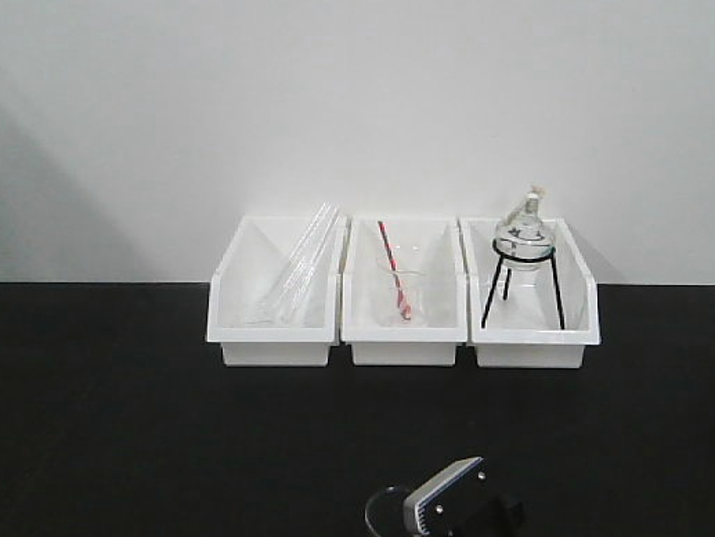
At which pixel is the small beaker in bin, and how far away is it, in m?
(389, 312), 0.967 m
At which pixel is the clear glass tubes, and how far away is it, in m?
(304, 267), 0.996 m
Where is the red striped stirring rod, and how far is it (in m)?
(405, 309), 0.959 m
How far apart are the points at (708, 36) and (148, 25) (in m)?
0.746
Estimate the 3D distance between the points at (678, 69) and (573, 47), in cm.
15.1
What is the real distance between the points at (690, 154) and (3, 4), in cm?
95.7
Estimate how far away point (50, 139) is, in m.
0.969
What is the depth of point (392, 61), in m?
0.920
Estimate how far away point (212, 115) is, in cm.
94.4
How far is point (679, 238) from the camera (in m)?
1.035
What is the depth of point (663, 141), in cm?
96.9
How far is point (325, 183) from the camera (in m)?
0.990
